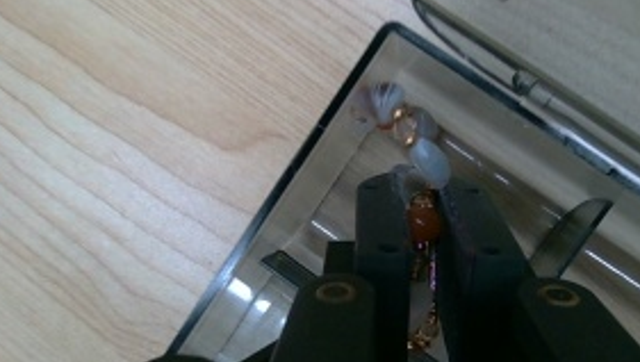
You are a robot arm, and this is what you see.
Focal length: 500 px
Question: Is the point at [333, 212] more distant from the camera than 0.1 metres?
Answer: yes

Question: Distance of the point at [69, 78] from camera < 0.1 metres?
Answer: no

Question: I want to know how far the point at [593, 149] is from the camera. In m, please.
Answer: 0.089 metres

